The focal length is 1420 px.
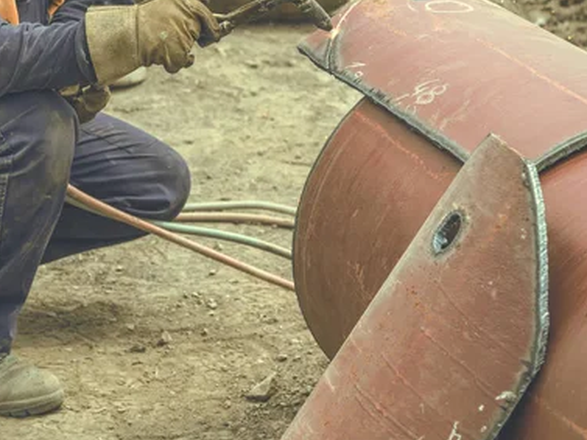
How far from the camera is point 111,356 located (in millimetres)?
3888

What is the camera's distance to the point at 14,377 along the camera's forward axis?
11.6ft

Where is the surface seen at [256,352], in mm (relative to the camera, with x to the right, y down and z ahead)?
(-103, 366, 3928)

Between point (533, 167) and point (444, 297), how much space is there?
0.88ft

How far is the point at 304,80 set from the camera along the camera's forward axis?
5988 millimetres

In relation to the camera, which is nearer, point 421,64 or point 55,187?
point 421,64

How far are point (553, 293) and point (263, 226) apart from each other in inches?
94.7

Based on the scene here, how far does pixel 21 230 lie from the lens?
11.3ft

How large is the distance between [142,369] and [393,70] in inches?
51.1

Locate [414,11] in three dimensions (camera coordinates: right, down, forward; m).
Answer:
(0.27, -0.46, 3.11)

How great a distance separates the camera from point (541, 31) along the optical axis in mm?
3129

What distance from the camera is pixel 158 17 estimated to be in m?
3.21

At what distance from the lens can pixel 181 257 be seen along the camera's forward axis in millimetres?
4516

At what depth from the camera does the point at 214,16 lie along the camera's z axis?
326 cm

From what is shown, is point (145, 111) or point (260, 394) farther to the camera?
point (145, 111)

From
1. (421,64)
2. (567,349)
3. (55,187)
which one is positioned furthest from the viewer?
(55,187)

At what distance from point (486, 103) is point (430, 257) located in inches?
15.6

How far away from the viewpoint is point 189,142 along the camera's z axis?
17.7 ft

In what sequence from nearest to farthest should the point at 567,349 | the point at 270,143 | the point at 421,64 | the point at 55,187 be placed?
the point at 567,349 < the point at 421,64 < the point at 55,187 < the point at 270,143

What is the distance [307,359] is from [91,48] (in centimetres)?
111

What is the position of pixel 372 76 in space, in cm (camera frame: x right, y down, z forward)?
(17, -30, 296)

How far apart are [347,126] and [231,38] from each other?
11.1 ft

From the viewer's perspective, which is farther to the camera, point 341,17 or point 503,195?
point 341,17
